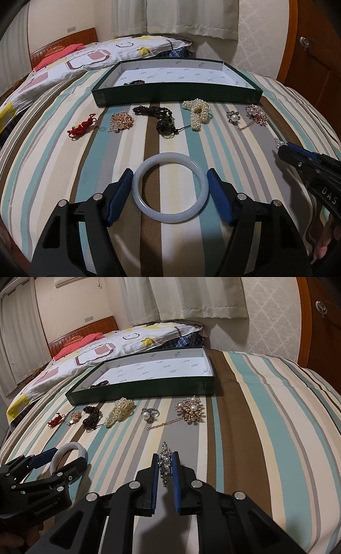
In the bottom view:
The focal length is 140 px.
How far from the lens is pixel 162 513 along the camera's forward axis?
10.0 cm

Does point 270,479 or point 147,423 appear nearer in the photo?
point 270,479

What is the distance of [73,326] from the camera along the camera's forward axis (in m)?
1.723

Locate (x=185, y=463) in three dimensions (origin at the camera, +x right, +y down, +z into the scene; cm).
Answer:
(1.6, 5.0, 13.8)

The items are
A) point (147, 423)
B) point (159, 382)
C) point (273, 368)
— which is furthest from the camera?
point (273, 368)

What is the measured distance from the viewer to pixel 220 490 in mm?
108

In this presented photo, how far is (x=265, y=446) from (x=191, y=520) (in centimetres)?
11.4

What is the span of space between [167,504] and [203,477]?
4.2 centimetres

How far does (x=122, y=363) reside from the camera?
41.4 centimetres

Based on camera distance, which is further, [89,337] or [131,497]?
[89,337]

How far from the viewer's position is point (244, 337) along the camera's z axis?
2.258ft

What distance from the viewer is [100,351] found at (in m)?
0.705

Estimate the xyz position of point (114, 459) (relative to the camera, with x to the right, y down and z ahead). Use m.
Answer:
(-0.067, 0.052, 0.152)

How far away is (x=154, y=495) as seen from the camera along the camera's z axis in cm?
6.6

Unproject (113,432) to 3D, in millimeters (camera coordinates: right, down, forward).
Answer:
(-83, 24, 189)

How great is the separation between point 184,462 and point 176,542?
3.21 inches

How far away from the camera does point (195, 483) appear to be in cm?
7.0

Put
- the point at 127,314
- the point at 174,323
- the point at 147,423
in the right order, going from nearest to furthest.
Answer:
the point at 147,423 < the point at 174,323 < the point at 127,314

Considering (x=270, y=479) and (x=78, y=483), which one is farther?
(x=78, y=483)

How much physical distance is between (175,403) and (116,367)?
30.7 cm

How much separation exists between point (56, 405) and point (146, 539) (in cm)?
41.5

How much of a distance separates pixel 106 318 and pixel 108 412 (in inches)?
111.94

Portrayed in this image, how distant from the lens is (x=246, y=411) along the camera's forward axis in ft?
0.596
